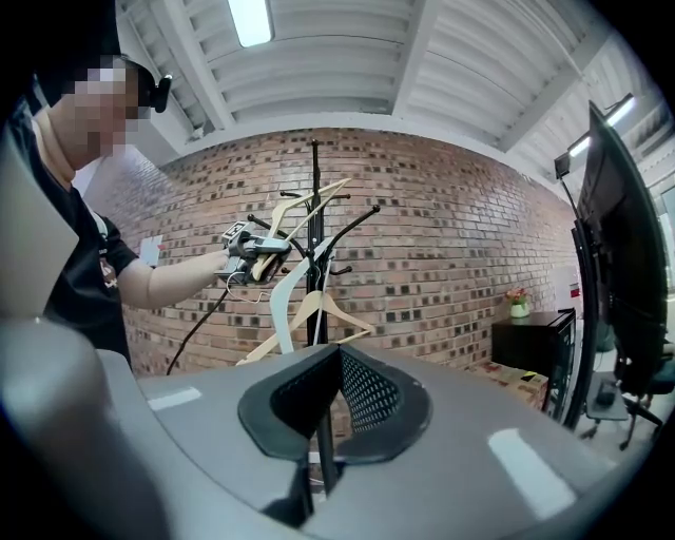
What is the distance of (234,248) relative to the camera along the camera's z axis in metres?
0.33

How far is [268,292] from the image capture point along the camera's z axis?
0.70m

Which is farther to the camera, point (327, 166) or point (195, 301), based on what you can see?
point (327, 166)

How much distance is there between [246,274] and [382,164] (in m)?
0.98

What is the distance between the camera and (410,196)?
830 mm

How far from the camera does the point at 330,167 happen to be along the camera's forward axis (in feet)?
2.80

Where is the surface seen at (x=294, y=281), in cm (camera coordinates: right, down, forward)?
(-10.4, 3.2, 35.6)

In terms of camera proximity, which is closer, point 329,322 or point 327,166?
point 329,322

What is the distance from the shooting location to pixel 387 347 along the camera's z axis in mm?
667

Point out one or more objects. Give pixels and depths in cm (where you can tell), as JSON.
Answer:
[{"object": "white beamed ceiling", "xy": [349, 54]}, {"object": "white hanger", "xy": [278, 304]}, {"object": "red brick wall", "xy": [443, 244], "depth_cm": 77.9}, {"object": "black cabinet", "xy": [528, 342]}]

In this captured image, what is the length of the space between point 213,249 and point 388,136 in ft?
4.48

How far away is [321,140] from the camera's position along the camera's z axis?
0.91m

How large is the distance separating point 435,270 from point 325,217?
2.046ft

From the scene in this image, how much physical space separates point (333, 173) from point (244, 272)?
777 mm

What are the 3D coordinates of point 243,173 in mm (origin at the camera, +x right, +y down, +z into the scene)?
(-615, -596, 834)

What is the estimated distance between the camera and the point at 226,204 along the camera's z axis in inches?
30.93

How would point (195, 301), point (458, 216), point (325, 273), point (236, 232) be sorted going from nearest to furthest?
point (236, 232), point (325, 273), point (195, 301), point (458, 216)

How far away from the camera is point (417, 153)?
916mm
